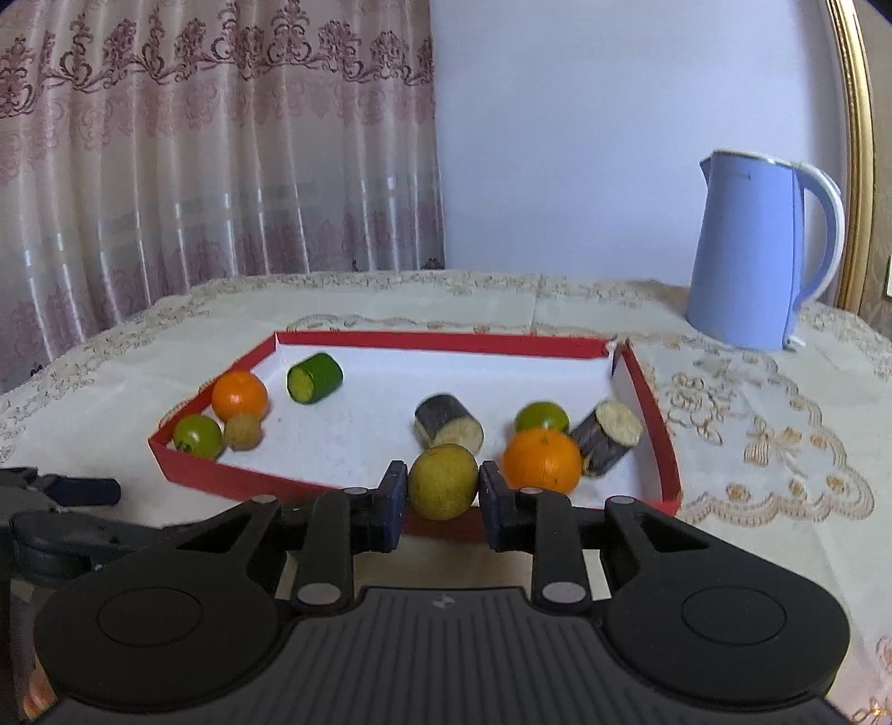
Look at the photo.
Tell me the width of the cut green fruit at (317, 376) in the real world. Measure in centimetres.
4.5
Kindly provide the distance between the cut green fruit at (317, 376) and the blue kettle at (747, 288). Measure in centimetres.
45.7
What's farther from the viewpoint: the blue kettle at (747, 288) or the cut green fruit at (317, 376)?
blue kettle
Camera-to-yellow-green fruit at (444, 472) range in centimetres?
12.2
